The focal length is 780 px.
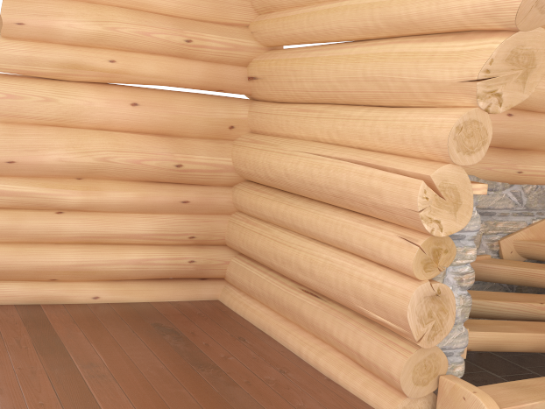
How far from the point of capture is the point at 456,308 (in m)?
5.02

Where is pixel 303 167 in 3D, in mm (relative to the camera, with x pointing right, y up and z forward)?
(241, 285, 5988)

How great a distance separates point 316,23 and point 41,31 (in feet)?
7.66

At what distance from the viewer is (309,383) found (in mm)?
5449

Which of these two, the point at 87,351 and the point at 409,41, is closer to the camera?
the point at 409,41

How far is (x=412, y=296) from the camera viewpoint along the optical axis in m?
4.74

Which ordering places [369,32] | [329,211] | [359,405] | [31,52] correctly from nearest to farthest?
1. [359,405]
2. [369,32]
3. [329,211]
4. [31,52]

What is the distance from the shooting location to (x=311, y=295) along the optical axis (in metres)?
6.20

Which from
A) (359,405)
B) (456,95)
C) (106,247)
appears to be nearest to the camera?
(456,95)

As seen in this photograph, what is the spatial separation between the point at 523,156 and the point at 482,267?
3.53ft

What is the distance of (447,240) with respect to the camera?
16.0 feet

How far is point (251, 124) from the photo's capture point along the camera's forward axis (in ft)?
24.4

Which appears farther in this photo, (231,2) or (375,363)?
(231,2)

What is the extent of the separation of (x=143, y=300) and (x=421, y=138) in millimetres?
3495

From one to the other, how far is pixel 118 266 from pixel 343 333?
2526 mm

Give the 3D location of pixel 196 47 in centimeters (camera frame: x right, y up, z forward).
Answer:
(-70, 144, 714)

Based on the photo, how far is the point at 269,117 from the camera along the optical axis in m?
7.06

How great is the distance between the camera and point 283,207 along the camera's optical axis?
652 cm

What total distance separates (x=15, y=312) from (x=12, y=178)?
113 cm

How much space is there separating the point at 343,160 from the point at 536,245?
2201 millimetres

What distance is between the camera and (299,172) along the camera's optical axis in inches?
238

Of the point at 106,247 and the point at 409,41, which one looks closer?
the point at 409,41

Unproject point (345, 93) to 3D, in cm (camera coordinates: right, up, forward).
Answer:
(55, 84, 582)
